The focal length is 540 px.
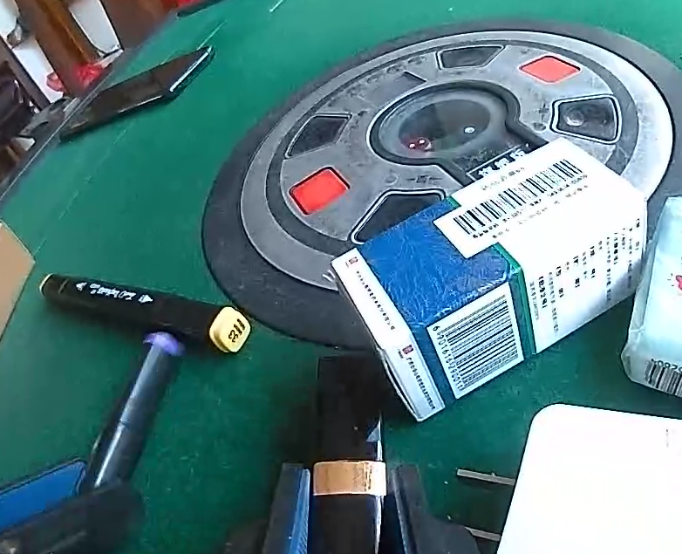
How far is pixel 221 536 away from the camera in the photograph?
13.1 centimetres

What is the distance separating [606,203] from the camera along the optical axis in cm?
11.5

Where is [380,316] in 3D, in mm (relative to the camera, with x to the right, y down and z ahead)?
(9, 8, 116)

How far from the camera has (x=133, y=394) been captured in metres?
0.161

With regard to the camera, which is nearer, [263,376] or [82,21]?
[263,376]

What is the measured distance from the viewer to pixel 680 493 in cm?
7.2

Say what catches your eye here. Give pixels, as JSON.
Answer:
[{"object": "orange band", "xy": [347, 482]}]

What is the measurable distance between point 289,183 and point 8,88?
69.51 inches

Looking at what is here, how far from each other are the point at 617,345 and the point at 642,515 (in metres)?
0.060

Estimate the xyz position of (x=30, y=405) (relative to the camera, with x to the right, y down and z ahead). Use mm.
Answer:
(-138, 52, 205)

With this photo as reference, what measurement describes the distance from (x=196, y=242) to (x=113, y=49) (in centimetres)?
277.6

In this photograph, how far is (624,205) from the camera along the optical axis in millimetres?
114

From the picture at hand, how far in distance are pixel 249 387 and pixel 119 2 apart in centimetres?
92.6

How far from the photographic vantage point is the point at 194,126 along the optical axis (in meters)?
0.323

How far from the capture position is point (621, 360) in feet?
0.402

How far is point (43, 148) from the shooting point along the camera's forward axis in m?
0.451

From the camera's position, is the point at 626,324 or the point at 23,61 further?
the point at 23,61

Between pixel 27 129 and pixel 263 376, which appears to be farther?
pixel 27 129
